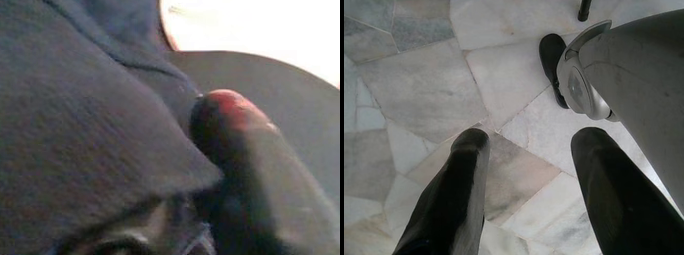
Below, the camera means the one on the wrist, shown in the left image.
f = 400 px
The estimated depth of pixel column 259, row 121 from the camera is 3.0 inches.
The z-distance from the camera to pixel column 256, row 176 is 2.6 inches.
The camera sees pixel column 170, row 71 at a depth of 4.4 inches.
